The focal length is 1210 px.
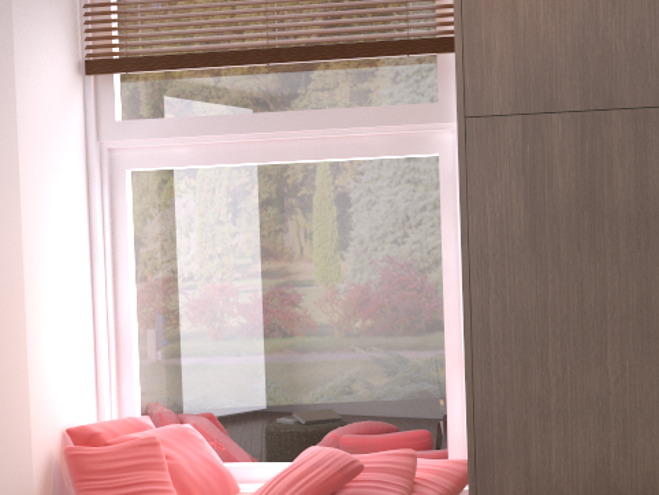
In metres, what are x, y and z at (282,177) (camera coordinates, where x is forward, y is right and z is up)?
(4.53, -0.17, 0.26)

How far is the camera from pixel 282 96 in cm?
448

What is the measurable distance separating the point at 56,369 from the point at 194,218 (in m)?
0.81

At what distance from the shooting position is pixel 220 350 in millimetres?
4555

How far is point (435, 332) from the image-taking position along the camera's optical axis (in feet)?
14.5

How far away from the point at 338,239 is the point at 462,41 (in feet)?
3.36

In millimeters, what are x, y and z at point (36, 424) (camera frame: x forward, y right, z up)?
(3957, -959, -580)

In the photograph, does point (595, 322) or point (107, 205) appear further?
point (107, 205)

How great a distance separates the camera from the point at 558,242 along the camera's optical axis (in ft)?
12.0

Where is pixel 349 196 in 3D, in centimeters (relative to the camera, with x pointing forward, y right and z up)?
(449, 7, 19)

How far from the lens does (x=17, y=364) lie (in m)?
3.87

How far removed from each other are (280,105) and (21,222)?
107cm

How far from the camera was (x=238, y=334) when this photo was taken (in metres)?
4.55

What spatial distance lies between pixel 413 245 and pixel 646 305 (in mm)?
1074

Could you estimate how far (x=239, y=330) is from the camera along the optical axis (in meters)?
4.55

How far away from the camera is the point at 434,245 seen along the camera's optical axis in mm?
4429

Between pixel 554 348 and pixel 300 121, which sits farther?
pixel 300 121

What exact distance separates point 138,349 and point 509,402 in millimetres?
1592

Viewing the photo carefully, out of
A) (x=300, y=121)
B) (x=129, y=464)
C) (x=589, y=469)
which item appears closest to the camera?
(x=589, y=469)

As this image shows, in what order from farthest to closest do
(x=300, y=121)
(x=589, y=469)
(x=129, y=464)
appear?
(x=300, y=121) → (x=129, y=464) → (x=589, y=469)

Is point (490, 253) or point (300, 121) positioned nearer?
point (490, 253)

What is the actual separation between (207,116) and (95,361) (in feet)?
3.27

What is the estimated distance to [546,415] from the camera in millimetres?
3636
